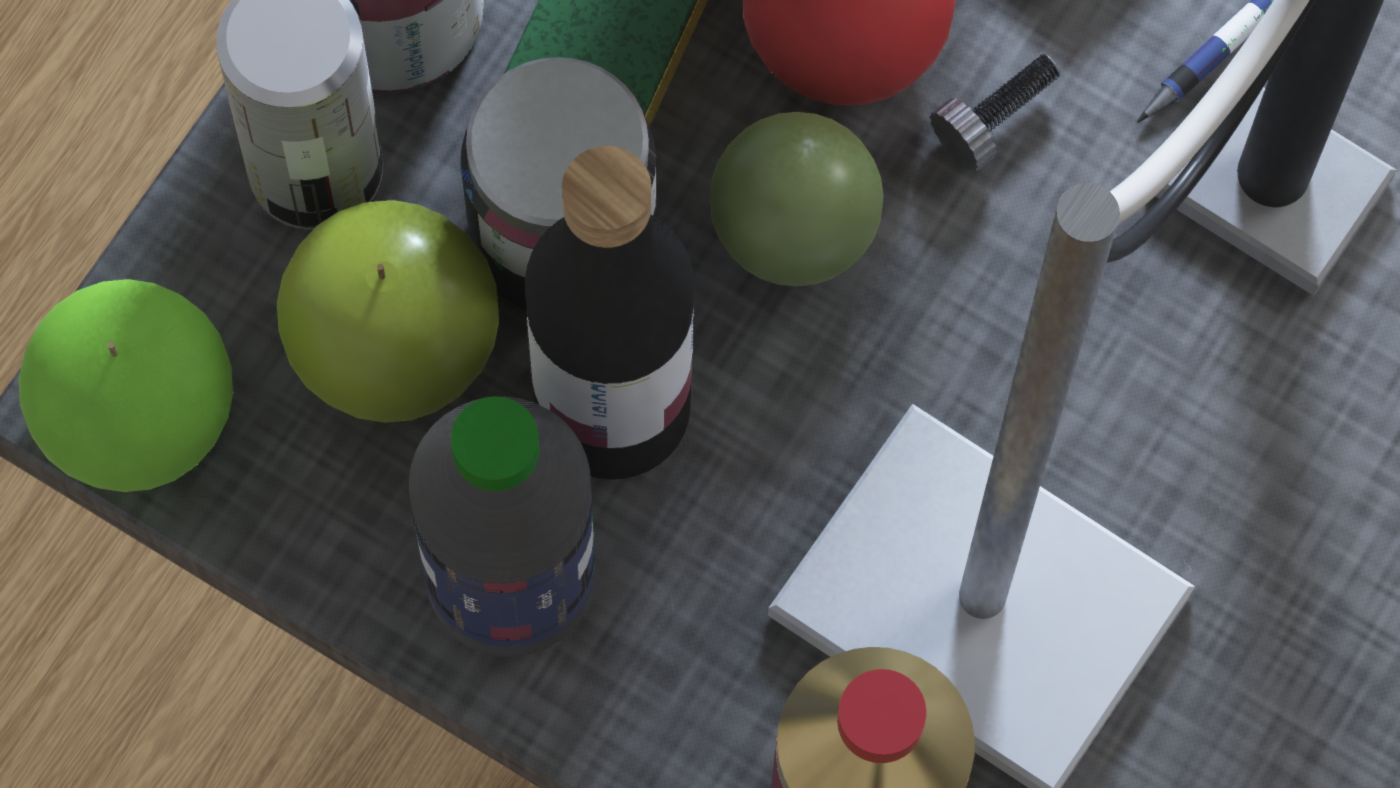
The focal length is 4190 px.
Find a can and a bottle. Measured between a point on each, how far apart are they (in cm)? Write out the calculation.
Can: pixel (301, 106), depth: about 151.6 cm
Bottle: pixel (504, 525), depth: about 145.9 cm
Offset in the image plane: about 16.8 cm
Depth offset = 151.6 - 145.9 = 5.7 cm
Straight-line distance = sqrt(offset in the image plane^2 + depth offset^2) = sqrt(16.8^2 + 5.7^2) = 17.7 cm
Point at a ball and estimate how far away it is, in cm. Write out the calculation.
Pixel: (796, 199)
Opposite edges: (735, 260), (857, 137)
Size in the image = sqrt((857 - 735)^2 + (260 - 137)^2) = 173 px
Physical size: about 6.6 cm
Depth = focal length * physical size / size in the image = 4190 * 6.6 / 173 = 159.8 cm
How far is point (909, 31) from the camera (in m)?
1.600
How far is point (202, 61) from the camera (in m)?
2.497
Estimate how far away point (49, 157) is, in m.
2.476
